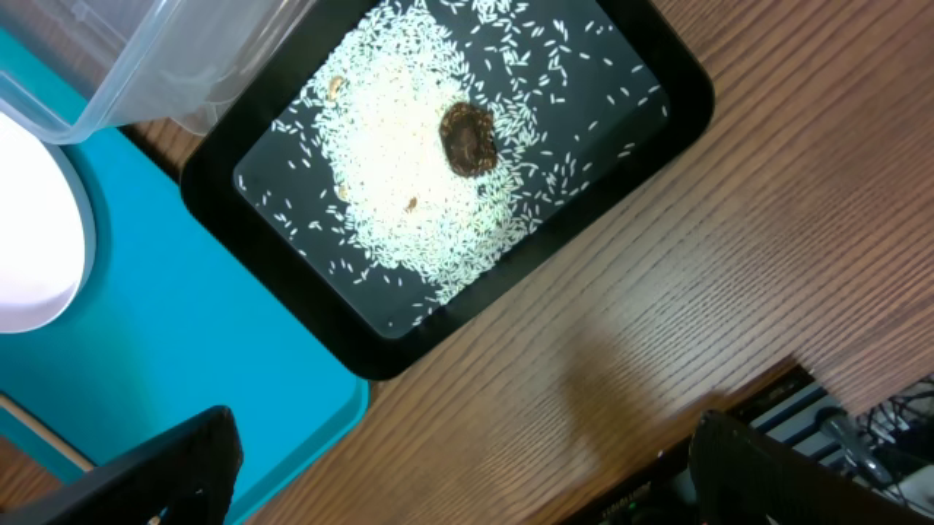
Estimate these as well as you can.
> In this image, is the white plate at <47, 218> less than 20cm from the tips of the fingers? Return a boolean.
False
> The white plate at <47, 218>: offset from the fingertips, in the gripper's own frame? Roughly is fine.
Left by 31cm, down by 4cm, forward by 25cm.
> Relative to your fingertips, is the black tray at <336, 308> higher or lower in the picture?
Higher.
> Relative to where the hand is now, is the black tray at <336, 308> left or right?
Left.
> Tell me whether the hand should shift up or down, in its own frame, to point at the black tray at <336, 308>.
Down.
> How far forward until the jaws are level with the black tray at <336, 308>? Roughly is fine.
22cm.
